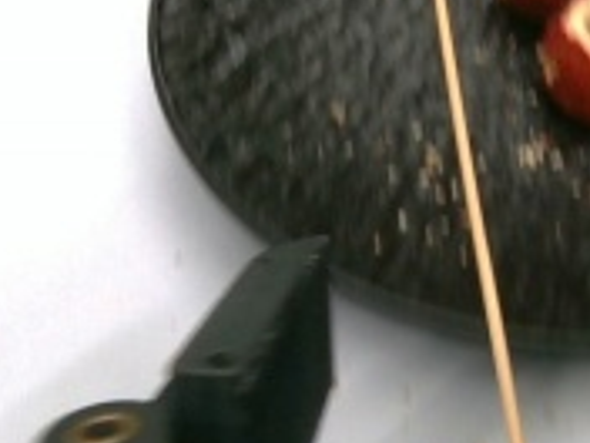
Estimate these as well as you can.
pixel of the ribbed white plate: Not in the image
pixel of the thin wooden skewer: (460, 162)
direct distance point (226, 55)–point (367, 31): 4 cm
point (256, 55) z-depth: 19 cm
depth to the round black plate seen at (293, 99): 18 cm
